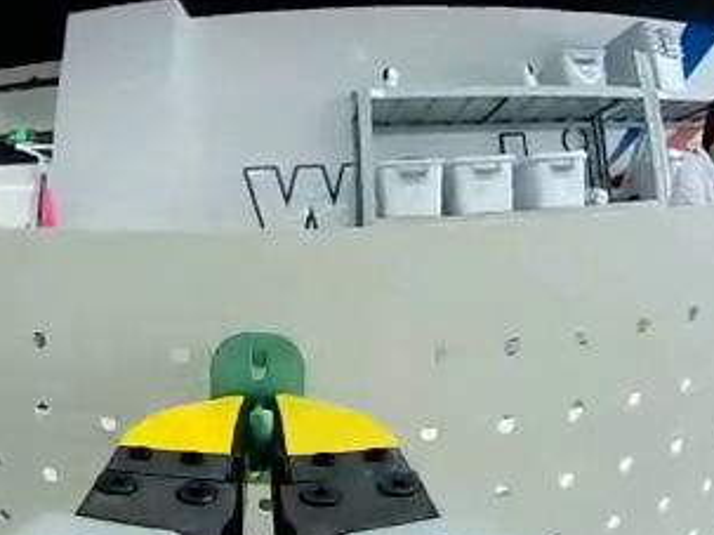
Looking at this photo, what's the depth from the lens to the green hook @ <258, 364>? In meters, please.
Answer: I'd say 0.130 meters.
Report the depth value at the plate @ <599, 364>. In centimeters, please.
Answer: Roughly 15.4 centimeters.
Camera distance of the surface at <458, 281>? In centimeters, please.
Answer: 14.9 centimeters.
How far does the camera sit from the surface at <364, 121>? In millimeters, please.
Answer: 2014 millimeters.
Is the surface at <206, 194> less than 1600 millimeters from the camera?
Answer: No
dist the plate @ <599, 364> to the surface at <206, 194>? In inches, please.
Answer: They're about 102.4 inches apart.
